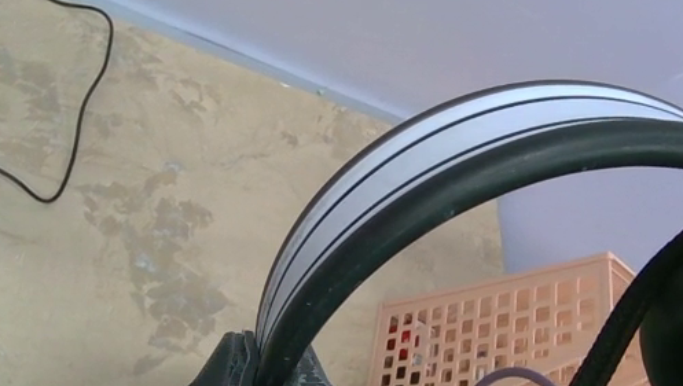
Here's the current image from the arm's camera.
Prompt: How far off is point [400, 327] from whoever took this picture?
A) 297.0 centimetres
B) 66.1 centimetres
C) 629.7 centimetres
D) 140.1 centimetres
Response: B

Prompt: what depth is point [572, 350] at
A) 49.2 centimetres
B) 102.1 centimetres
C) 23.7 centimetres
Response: A

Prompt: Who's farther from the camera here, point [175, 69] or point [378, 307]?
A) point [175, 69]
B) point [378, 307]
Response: B

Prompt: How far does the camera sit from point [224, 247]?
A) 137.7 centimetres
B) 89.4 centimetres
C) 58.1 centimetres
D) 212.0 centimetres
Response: C

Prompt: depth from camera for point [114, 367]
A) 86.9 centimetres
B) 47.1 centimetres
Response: B

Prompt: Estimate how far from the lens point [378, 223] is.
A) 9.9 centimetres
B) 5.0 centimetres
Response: A

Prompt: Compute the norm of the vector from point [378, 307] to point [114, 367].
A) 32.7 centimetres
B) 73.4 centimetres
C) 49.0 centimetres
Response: A

